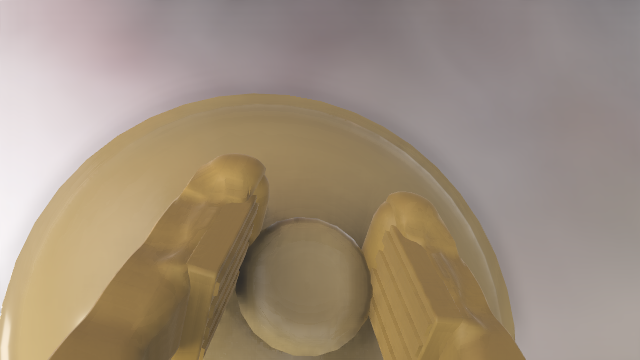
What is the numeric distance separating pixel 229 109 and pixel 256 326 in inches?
3.13

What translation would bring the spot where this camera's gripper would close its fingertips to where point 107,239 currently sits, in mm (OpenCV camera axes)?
(-52, 3, 10)

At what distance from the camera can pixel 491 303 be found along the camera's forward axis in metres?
0.168

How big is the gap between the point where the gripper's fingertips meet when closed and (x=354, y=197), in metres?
0.025

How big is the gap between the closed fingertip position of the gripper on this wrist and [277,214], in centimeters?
1.6

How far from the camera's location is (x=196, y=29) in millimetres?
232

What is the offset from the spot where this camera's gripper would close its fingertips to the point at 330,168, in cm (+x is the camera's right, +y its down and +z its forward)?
(0.5, -1.5, 2.5)

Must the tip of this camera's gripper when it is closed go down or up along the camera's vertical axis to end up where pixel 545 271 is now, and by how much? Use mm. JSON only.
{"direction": "down", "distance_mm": 24}

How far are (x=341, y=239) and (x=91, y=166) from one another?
0.083 meters

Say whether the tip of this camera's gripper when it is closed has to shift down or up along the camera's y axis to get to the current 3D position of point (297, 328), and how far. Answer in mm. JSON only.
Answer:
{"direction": "down", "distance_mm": 20}

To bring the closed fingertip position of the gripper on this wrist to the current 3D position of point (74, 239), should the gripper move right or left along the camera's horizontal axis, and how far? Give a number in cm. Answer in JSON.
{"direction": "left", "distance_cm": 6.2}

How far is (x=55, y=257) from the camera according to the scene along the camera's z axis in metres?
0.148

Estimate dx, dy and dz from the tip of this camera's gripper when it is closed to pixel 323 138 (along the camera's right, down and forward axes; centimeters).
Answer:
(0.3, -2.4, 3.5)

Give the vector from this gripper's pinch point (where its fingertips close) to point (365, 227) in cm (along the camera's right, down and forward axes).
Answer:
(1.4, 0.1, 1.7)

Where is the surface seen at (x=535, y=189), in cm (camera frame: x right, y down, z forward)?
(8.9, 0.4, 23.6)

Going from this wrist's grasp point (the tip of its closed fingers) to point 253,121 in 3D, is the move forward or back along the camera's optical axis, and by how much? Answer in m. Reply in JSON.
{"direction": "forward", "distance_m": 0.035}

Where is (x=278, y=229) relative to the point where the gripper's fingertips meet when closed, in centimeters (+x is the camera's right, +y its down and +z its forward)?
(-0.8, -0.1, -0.8)

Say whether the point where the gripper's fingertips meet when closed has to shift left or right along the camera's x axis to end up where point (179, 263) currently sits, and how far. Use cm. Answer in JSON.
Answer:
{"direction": "left", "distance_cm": 2.1}

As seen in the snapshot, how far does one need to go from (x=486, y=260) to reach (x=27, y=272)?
13.4cm

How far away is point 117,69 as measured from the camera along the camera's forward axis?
0.715 ft
